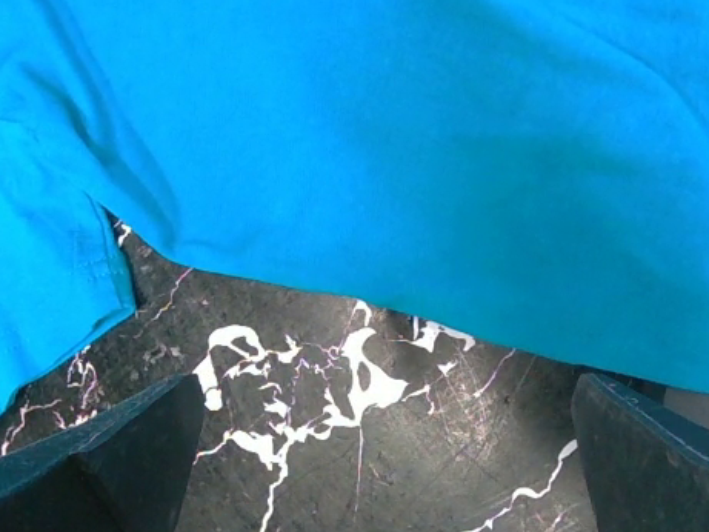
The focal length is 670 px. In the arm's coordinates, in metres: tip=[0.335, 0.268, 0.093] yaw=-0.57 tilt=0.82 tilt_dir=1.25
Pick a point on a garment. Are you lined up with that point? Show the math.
Garment: pixel (659, 152)
Spot straight below the gripper: (427, 337)
Gap right in the image ≈ 0.069 m
Gap up in the image ≈ 0.056 m
Image right, in the arm's axes = (cos(yaw), sin(yaw)) = (cos(-0.57), sin(-0.57)) = (0.842, -0.540)
Image up, in the arm's axes = (-sin(yaw), cos(yaw)) = (0.540, 0.842)
Move = gap right × image right + gap up × image up = 0.069 × (0.842, -0.540) + 0.056 × (0.540, 0.842) = (0.088, 0.010) m
Target = tip + move = (0.335, 0.268) + (0.088, 0.010) = (0.423, 0.278) m
Length of the move = √(0.088² + 0.010²) = 0.089 m
Lined up (within 0.02 m)? 0.089 ≥ 0.02, so no
